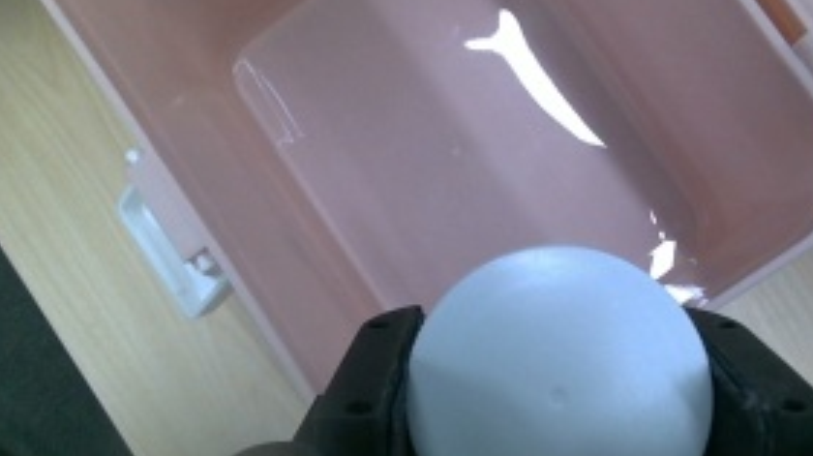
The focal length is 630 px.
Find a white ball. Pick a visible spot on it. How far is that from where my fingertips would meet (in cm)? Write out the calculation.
Where the fingertips would meet: pixel (539, 355), depth: about 11.2 cm
White ball: pixel (561, 384), depth: about 8.3 cm
Forward = object depth - fingertip depth = 8.3 - 11.2 = -2.9 cm
Right of the fingertips: about 0.1 cm
Down from the fingertips: about 0.2 cm
Straight-line distance = sqrt(forward^2 + right^2 + down^2) = sqrt((-2.9)^2 + 0.1^2 + 0.2^2) = 2.9 cm
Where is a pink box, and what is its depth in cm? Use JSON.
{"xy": [399, 123], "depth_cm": 29.6}
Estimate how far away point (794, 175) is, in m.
0.187
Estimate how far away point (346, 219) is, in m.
0.299
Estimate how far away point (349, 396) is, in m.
0.078
